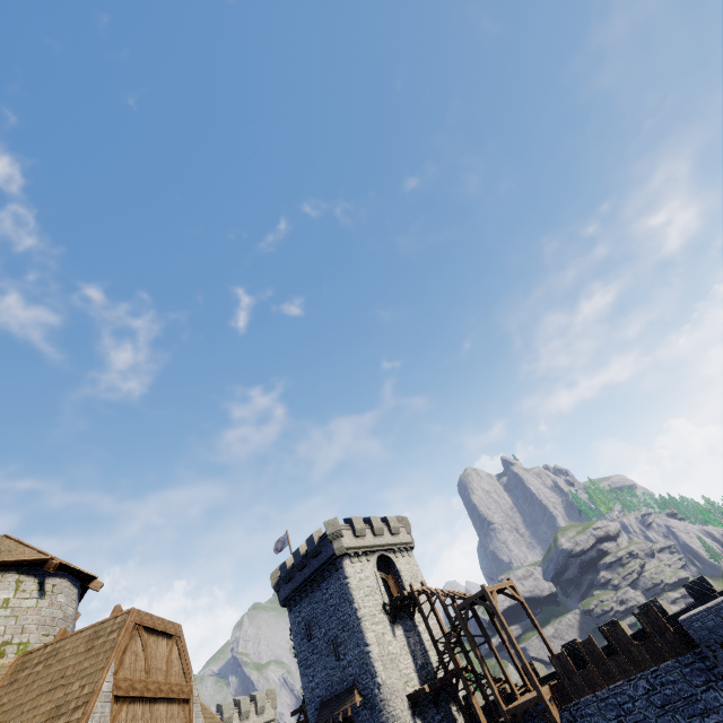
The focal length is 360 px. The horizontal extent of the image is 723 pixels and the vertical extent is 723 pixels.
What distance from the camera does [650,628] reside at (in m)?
19.5

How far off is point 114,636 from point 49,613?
13.3 feet

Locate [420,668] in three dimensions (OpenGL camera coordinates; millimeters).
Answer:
(4773, -24684, -29094)

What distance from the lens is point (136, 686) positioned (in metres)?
9.41

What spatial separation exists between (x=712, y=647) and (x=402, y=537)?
24857mm

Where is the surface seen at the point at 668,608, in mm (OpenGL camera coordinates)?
(18904, -15214, -22281)

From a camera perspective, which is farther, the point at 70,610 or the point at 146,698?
the point at 70,610

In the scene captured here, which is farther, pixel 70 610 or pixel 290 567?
pixel 290 567

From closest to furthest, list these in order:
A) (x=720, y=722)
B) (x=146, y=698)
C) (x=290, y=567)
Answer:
(x=146, y=698) < (x=720, y=722) < (x=290, y=567)

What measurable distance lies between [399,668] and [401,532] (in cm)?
1218

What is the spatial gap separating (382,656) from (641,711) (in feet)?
53.6

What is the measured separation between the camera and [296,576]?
3538 cm

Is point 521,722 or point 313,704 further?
point 313,704

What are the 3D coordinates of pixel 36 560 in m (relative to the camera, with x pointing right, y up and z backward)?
(-10.54, -6.47, -11.73)

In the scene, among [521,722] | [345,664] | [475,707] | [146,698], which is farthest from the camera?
[345,664]

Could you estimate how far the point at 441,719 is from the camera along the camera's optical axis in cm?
2670

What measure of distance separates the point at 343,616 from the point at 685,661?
73.8 feet

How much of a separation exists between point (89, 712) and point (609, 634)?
2507 cm

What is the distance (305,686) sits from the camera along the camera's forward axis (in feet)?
103

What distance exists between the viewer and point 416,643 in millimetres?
30516

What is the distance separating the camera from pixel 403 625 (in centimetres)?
3108

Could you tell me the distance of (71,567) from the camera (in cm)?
1273

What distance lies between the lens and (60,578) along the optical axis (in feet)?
40.8
